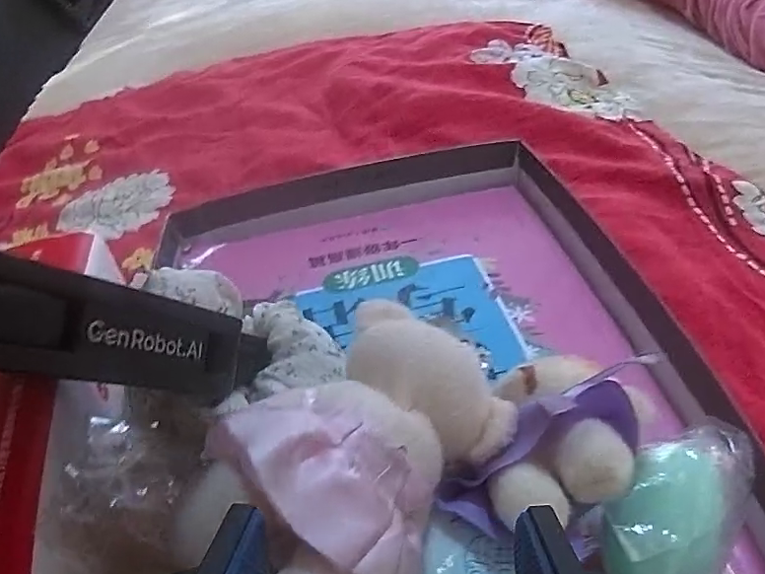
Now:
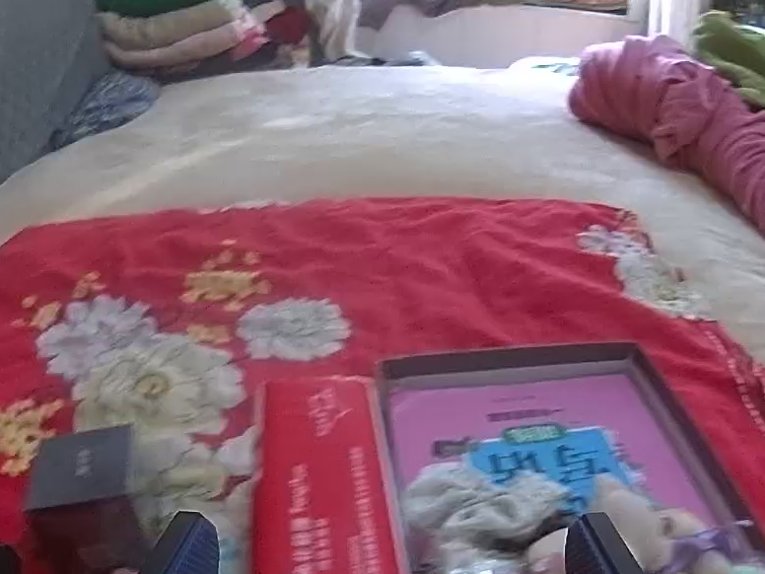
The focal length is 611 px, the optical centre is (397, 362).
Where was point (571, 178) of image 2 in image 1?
[477, 6]
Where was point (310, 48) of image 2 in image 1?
out of view
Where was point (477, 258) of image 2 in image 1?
[338, 90]
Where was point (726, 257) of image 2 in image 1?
[666, 62]
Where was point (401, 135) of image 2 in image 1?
[293, 1]
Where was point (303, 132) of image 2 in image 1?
[190, 20]
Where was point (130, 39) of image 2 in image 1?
out of view
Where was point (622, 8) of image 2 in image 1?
out of view
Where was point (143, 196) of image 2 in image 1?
hidden
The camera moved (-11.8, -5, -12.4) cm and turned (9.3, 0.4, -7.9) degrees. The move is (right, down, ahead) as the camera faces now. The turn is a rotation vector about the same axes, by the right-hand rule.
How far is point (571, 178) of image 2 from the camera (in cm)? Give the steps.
Match in image 1: (477, 6)
Lens distortion: too large to triangulate
Estimated depth ≈ 94.4 cm
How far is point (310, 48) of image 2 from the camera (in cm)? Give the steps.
Match in image 1: out of view, so can't triangulate
Estimated depth ≈ 245.8 cm
